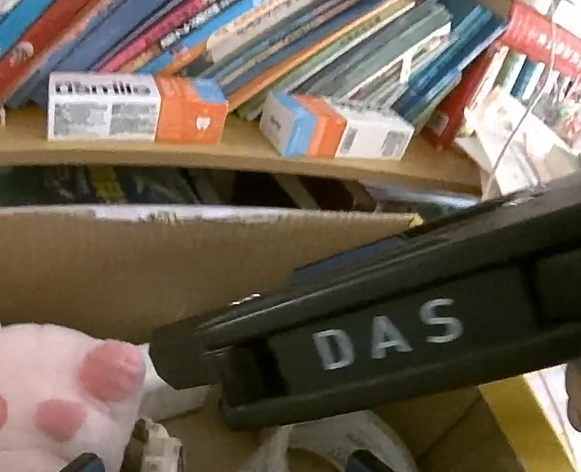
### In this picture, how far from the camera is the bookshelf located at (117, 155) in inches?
15.1 inches

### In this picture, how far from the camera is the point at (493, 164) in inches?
18.3 inches

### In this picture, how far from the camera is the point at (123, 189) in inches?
19.8 inches

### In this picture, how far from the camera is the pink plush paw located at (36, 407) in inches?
5.7 inches

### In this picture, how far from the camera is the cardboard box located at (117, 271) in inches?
8.4 inches

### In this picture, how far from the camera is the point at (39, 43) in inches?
14.2 inches

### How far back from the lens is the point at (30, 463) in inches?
5.3 inches

